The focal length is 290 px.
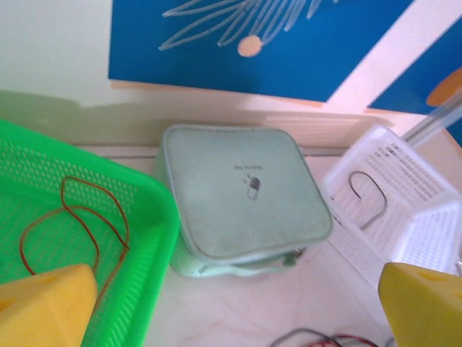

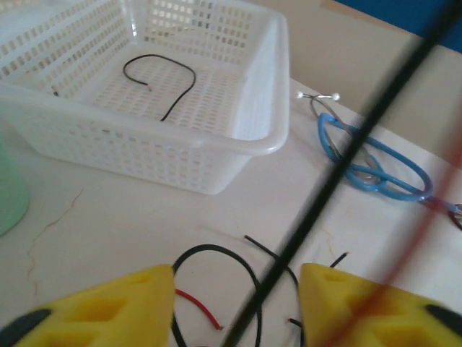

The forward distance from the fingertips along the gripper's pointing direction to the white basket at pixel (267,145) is 12.3 cm.
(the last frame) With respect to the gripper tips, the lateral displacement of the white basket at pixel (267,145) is 2.3 cm to the right.
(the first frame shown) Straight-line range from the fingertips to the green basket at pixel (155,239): 28.3 cm.
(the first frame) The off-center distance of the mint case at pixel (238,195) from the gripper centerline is 0.7 cm to the right.
